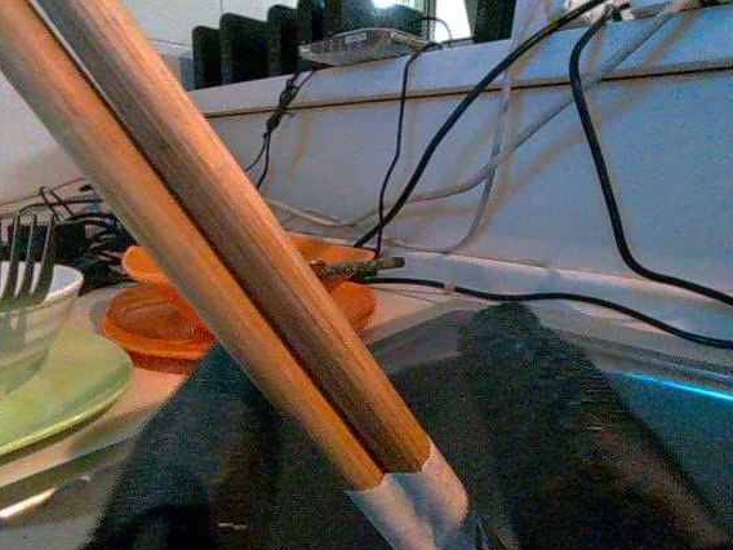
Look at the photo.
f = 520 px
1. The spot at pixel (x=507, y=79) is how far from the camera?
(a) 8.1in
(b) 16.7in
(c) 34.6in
b
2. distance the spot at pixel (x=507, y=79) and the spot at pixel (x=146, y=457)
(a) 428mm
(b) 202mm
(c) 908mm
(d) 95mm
a
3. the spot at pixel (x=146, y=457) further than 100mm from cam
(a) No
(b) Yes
a
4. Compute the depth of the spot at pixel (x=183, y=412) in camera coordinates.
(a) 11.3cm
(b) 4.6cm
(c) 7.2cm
c
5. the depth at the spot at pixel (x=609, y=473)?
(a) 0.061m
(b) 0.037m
a
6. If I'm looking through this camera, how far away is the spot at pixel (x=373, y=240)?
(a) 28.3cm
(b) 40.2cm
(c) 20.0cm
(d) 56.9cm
d
